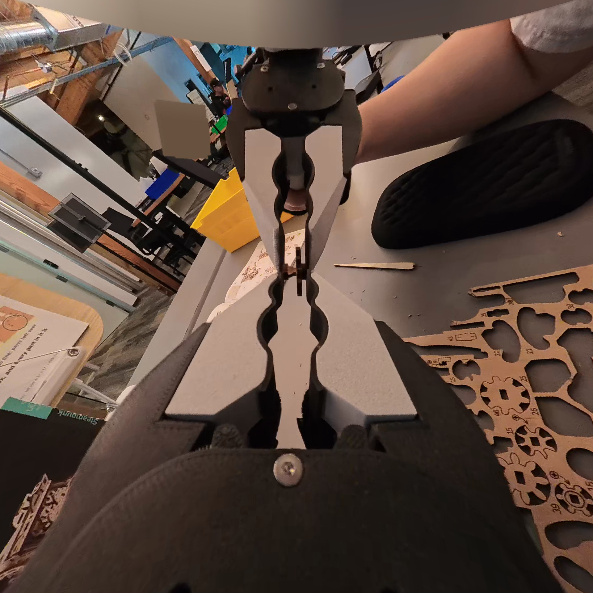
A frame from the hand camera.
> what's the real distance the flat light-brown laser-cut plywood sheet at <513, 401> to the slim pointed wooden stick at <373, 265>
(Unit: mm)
171
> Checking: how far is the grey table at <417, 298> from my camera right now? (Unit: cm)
22.9
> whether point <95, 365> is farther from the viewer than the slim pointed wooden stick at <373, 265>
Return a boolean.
True
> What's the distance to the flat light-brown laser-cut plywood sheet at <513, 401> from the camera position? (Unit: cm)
14.8
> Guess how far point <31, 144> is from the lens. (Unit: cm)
388.3
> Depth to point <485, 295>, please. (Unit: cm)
19.1
